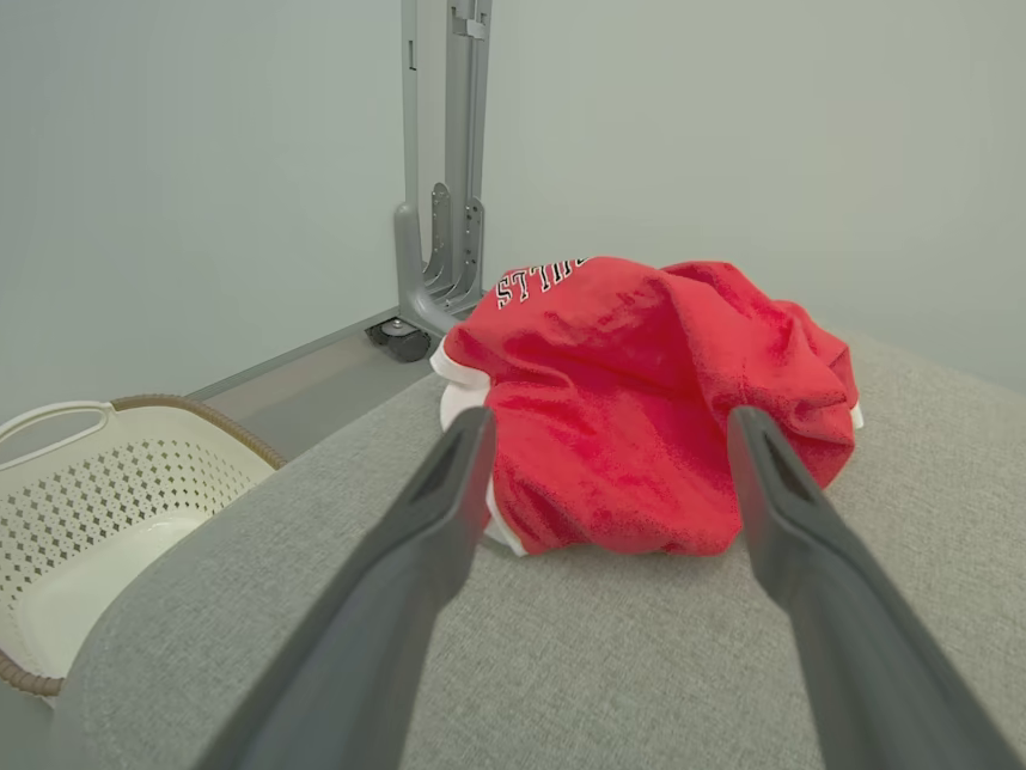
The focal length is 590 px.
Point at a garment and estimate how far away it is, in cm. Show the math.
Location: (610, 349)
Edge pixels: (644, 551), (646, 265)
Apparent span = √((646 − 644)² + (551 − 265)²) = 286 px
True span ≈ 11.7 cm
Distance from the camera = focal length × true span ÷ apparent span = 590 × 11.7 ÷ 286 = 24.1 cm
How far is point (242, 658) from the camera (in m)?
0.195
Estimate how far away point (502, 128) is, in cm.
90.1
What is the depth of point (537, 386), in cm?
28.3
